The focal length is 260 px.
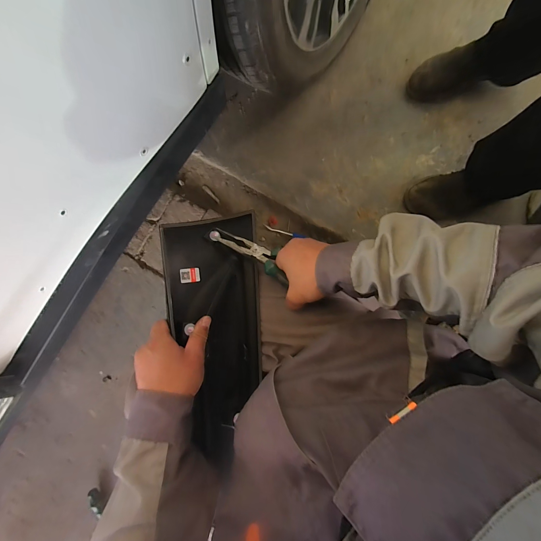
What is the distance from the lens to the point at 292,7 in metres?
0.531

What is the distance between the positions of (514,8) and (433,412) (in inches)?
31.46

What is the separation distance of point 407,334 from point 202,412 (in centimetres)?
31.3

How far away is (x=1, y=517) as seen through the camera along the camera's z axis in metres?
0.795

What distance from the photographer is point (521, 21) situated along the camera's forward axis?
0.510 metres

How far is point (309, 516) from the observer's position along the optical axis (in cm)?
23.8

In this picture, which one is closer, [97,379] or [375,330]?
[375,330]

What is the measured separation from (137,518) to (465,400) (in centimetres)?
31.2

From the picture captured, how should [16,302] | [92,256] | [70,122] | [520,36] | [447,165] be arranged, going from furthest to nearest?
[447,165], [520,36], [92,256], [16,302], [70,122]

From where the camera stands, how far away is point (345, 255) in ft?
1.029

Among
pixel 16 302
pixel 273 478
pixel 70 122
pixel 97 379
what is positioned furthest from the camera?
pixel 97 379

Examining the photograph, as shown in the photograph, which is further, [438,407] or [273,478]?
[273,478]

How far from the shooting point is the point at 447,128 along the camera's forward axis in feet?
2.319

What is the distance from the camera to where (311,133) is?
75.8 cm

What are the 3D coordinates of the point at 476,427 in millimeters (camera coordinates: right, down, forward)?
(112, 85, 144)

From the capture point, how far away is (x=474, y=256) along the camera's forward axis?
238 millimetres

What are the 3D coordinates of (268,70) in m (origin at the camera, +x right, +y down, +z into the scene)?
(-0.004, -0.397, 0.523)

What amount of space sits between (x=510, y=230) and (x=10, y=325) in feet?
2.118

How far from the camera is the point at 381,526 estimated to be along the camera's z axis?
149mm

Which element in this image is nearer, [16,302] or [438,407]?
[438,407]

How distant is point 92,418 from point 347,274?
2.918ft

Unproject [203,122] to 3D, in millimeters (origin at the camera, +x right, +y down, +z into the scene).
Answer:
(-124, -276, 491)

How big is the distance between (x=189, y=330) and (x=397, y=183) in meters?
0.656
